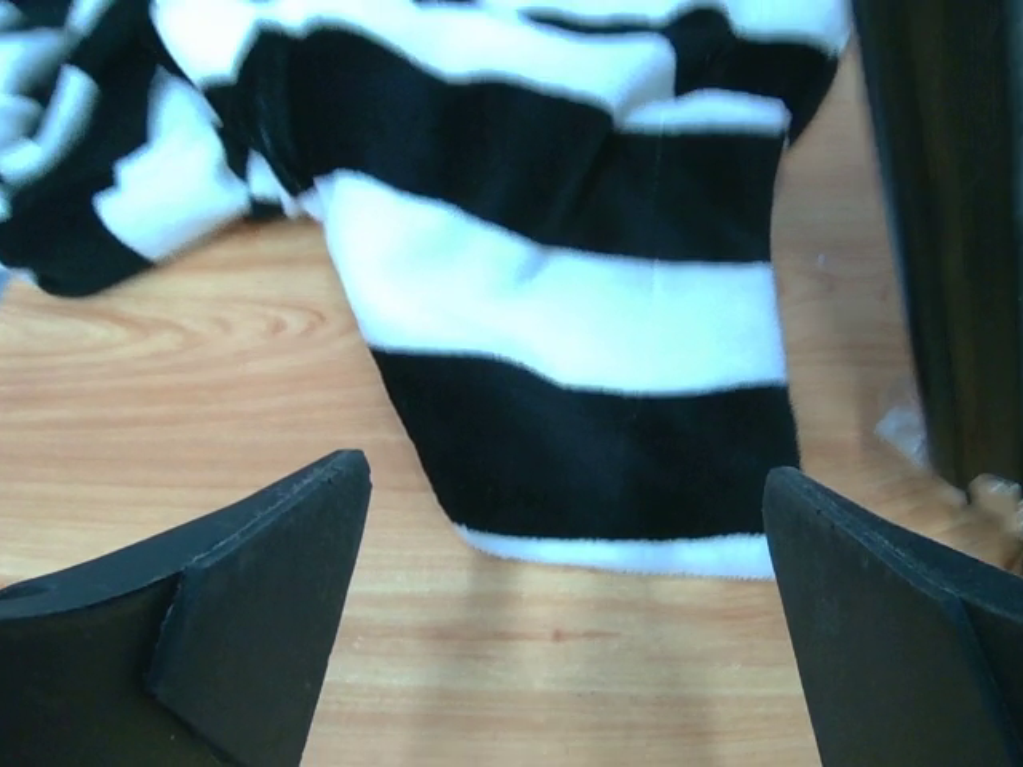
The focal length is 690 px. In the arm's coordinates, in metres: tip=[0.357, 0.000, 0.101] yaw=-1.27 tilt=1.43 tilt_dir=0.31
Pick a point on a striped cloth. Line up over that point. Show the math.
Striped cloth: pixel (525, 147)
Spot straight below the gripper: (598, 587)
Offset right in the picture ≈ -0.020 m
Offset up in the picture ≈ 0.138 m
Picture right, in the arm's axes = (cos(yaw), sin(yaw)) = (cos(-1.27), sin(-1.27)) = (0.296, -0.955)
Picture up, in the arm's axes = (-sin(yaw), cos(yaw)) = (0.955, 0.296)
Move = offset right × picture right + offset up × picture up = -0.020 × (0.296, -0.955) + 0.138 × (0.955, 0.296) = (0.126, 0.060) m
Target = tip + move = (0.357, 0.000) + (0.126, 0.060) = (0.483, 0.060) m
Distance to move = √(0.126² + 0.060²) = 0.140 m
Lined up already (within 0.02 m)? 0.140 ≥ 0.02, so no
